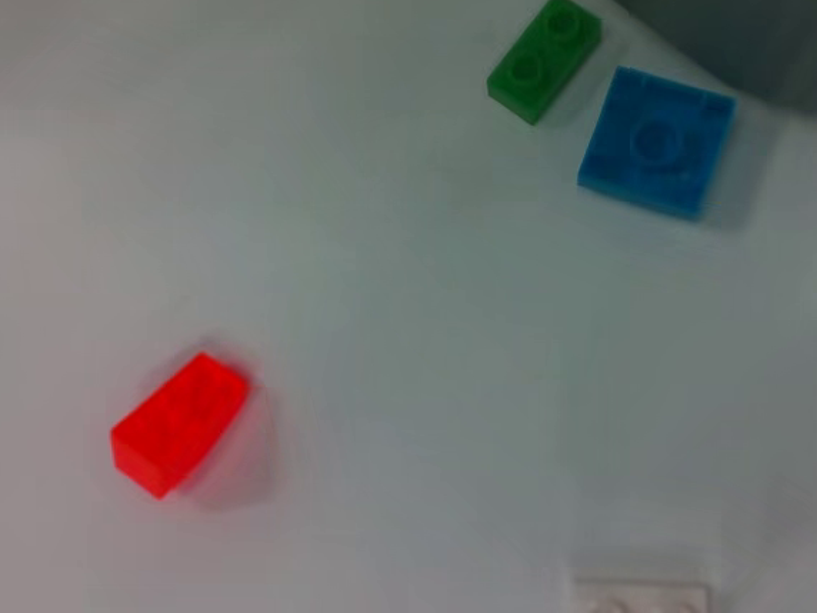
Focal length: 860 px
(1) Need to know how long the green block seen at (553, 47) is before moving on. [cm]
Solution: about 3.3 centimetres
